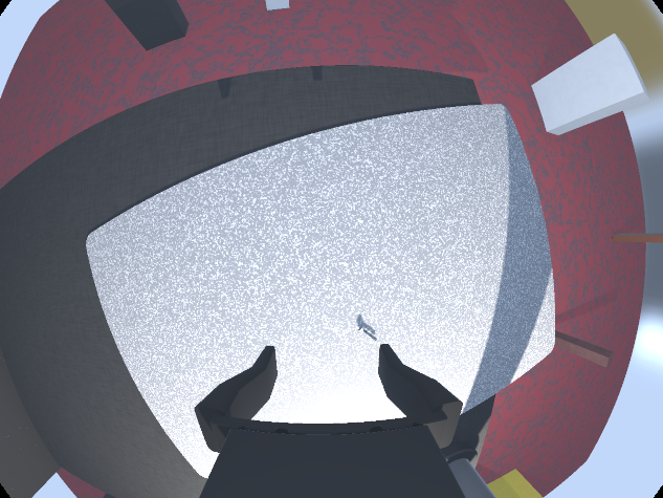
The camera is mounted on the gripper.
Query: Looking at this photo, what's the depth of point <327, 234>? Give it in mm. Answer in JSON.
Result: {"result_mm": 243}
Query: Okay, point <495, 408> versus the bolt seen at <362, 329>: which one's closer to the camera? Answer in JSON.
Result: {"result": "bolt seen at <362, 329>"}
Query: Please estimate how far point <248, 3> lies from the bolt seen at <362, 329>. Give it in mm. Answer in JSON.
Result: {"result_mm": 1987}
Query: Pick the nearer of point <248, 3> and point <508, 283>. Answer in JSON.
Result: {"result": "point <508, 283>"}
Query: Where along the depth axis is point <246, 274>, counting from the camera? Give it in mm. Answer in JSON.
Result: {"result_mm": 238}
